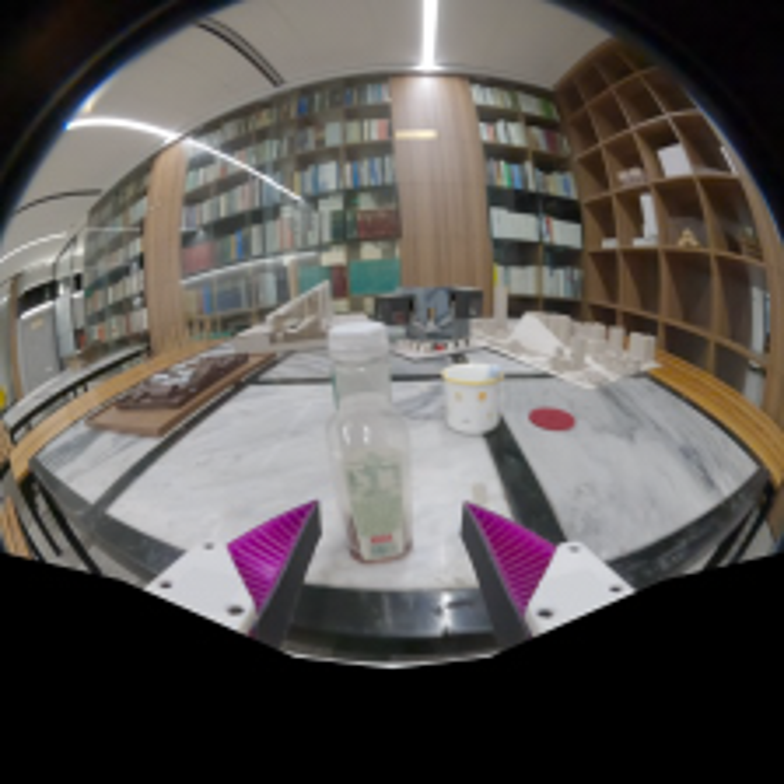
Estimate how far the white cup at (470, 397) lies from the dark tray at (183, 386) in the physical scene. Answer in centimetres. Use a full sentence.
The direct distance between the dark tray at (183, 386) and the white cup at (470, 397) works out to 65.4 centimetres.
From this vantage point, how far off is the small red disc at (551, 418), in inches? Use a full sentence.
The small red disc at (551, 418) appears at a camera distance of 19.4 inches.
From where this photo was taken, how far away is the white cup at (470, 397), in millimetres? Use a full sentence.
The camera sees the white cup at (470, 397) at a depth of 438 millimetres.
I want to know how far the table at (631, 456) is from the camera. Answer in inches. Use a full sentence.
The estimated depth of the table at (631, 456) from the camera is 13.7 inches.
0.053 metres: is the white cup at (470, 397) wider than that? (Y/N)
Y
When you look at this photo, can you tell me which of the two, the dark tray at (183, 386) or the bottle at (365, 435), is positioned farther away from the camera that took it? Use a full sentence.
Comparing the bottle at (365, 435) and the dark tray at (183, 386), the more distant object is the dark tray.
